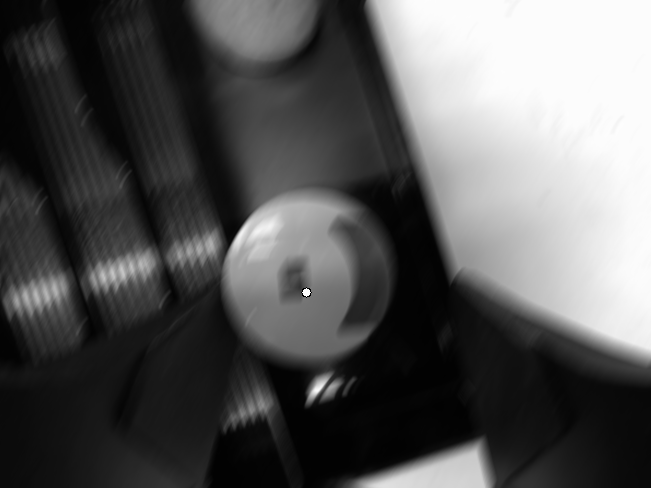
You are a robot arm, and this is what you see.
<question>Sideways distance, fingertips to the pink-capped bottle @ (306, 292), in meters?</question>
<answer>Left 0.01 metres.</answer>
